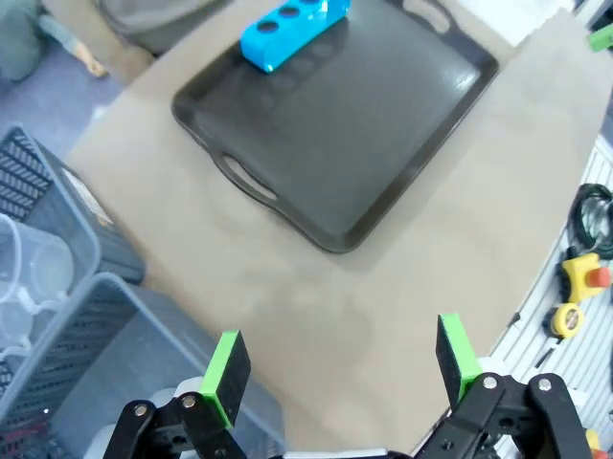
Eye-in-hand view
<question>From the camera, how far is pixel 72,262? [centimetres] Number only.</question>
<answer>36.7</answer>
<question>the camera and pixel 270,421 less than 12 cm apart?</question>
<answer>No.</answer>
<question>Which one's further back, pixel 353,327 or pixel 110,66?</question>
<answer>pixel 110,66</answer>
<question>Now determine: pixel 585,184 or pixel 121,218, which is farther from the camera?</question>
<answer>pixel 585,184</answer>
<question>Is the separation between pixel 442,120 and the camera under 17 cm?</question>
<answer>No.</answer>
<question>Report the point-to-point distance between pixel 72,262 and pixel 270,421. [centimetres] Number only.</question>
<answer>30.9</answer>
<question>If you stretched a string from pixel 121,218 straight to pixel 442,120, how long would it be? [centimetres] Number only.</question>
<answer>43.1</answer>
